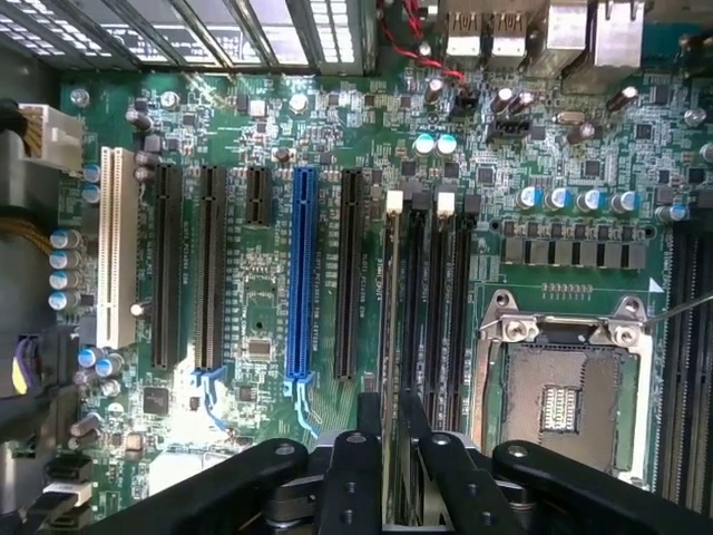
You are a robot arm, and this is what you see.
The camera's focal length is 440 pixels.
Camera-to-point at column 70, row 213 range? Tell me briefly.
19.9 cm.
Determine whether the point at column 378, row 505 or the point at column 166, row 460 is closer to the camera. Answer in a sentence.
The point at column 378, row 505 is nearer.
distance camera the point at column 281, row 318
Tell me briefly.
About 19.8 cm from the camera.
